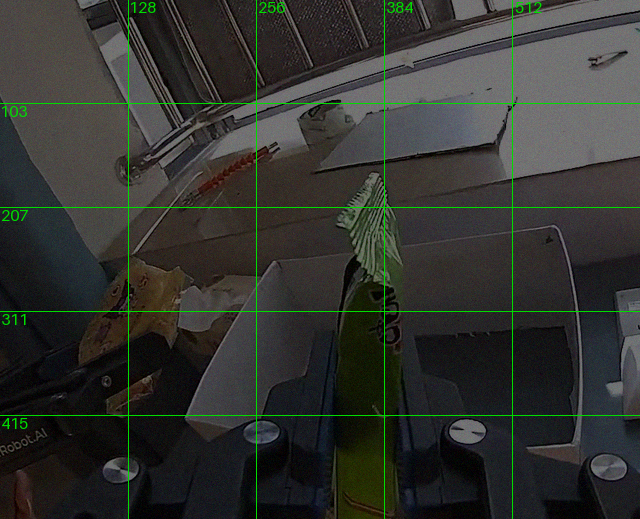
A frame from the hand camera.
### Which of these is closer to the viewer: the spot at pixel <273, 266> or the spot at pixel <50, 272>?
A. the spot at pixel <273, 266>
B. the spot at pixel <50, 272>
A. the spot at pixel <273, 266>

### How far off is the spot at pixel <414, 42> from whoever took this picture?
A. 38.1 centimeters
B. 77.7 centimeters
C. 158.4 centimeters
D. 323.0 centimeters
B. 77.7 centimeters

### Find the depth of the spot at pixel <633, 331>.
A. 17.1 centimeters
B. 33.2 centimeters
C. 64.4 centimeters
B. 33.2 centimeters

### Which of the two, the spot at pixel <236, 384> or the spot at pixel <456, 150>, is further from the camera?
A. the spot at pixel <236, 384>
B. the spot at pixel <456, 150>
B. the spot at pixel <456, 150>

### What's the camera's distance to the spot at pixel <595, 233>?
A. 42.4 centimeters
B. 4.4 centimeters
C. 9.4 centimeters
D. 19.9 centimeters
A. 42.4 centimeters

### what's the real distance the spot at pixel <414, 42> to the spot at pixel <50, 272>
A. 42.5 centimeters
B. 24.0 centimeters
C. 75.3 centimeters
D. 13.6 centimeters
C. 75.3 centimeters

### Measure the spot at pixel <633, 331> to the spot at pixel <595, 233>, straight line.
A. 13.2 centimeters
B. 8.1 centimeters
A. 13.2 centimeters

